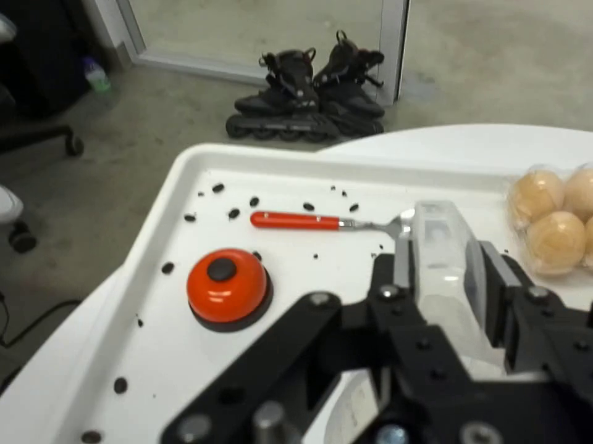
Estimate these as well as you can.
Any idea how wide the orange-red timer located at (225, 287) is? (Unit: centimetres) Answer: 6 centimetres
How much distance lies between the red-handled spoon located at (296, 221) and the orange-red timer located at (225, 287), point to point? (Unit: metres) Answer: 0.11 metres
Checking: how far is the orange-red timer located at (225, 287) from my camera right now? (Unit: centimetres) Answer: 35 centimetres
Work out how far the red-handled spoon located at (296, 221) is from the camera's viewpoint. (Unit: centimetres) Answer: 43 centimetres
